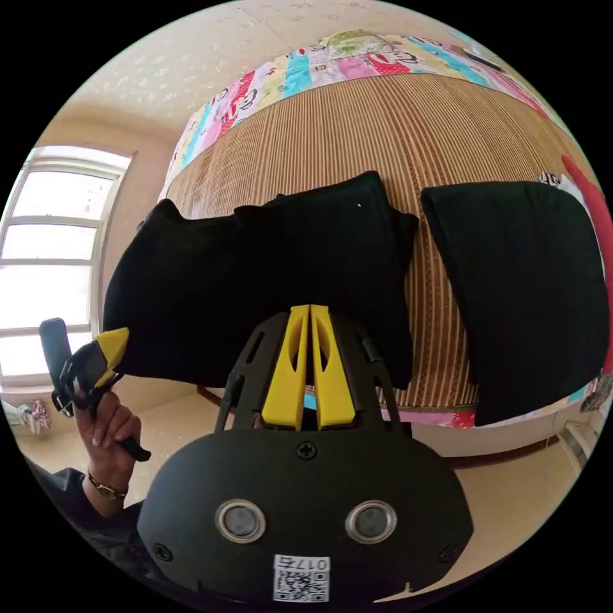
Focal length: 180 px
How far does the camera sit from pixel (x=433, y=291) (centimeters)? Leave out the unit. 20.5
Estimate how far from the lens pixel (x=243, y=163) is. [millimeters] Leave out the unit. 403
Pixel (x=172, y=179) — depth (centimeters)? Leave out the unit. 69.6
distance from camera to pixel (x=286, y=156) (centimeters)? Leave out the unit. 32.9
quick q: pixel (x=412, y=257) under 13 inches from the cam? yes
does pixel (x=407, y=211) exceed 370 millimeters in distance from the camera no
